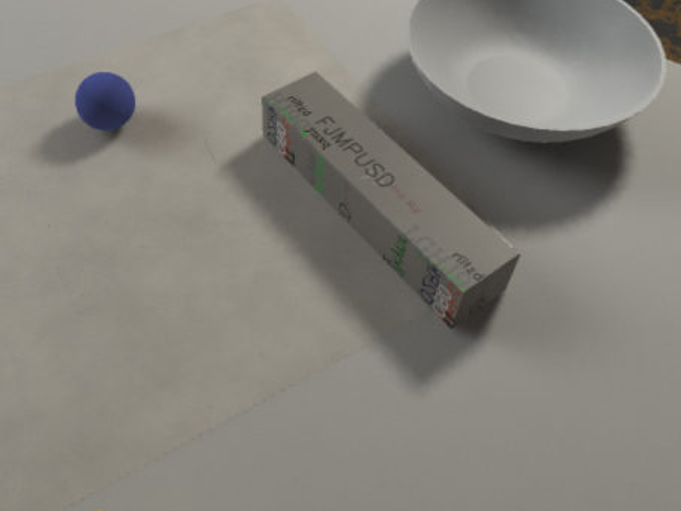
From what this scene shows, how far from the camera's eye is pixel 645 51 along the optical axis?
0.525m

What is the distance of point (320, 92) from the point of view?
485 millimetres

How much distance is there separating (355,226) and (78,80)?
24.1cm

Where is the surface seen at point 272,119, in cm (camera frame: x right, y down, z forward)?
(-4.5, -9.0, 48.4)

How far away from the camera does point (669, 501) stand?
1.260 ft

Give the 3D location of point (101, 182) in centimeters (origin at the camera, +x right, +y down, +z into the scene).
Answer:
(-15.6, -4.8, 47.8)

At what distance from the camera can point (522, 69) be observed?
1.842ft

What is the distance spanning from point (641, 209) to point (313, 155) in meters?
0.218

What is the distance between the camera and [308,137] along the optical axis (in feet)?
1.512

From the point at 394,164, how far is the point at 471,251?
75 mm

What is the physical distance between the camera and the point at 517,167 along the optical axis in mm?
508

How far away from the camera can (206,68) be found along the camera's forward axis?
1.799ft

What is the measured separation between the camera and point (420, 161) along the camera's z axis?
50.6 cm

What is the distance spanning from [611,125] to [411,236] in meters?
0.157
